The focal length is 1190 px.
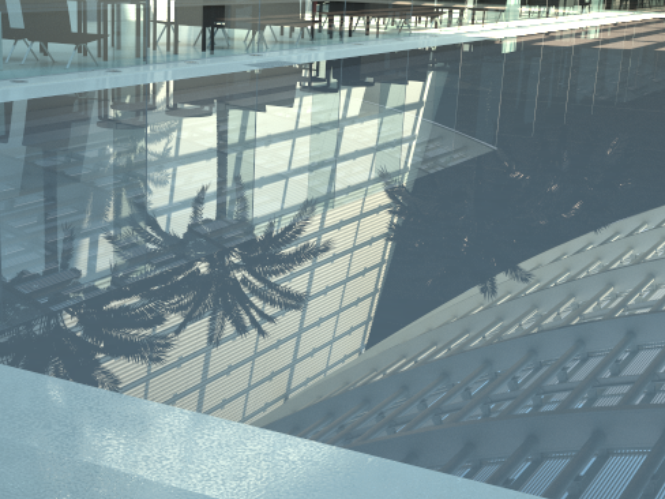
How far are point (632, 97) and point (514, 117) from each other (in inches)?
111

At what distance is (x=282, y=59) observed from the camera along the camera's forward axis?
55.5 ft

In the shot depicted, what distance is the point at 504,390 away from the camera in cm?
411

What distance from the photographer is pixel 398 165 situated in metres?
8.60

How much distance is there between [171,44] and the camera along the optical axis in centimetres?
1541

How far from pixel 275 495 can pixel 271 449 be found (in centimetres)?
35

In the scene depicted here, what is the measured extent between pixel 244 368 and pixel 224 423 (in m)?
0.54

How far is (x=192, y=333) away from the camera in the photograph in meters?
4.54

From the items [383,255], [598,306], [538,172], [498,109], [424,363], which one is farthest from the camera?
[498,109]

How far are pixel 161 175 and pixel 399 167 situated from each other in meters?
1.75

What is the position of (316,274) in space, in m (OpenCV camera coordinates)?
(-0.07, 0.12, 5.51)

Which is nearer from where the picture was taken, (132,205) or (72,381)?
(72,381)

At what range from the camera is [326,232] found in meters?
6.38

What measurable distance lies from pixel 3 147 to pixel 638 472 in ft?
20.5

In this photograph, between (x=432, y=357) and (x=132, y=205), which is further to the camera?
(x=132, y=205)

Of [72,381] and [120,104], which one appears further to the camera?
[120,104]

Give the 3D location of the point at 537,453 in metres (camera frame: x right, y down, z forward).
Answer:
(0.61, 0.61, 3.58)

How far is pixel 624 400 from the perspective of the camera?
408cm

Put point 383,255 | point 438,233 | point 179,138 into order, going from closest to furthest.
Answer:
point 383,255
point 438,233
point 179,138

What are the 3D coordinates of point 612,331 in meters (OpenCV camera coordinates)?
(1.12, 0.34, 4.86)

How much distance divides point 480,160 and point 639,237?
2524 mm

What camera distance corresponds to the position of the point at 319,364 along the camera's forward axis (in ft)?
14.0

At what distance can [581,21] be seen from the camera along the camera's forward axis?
31.4 meters
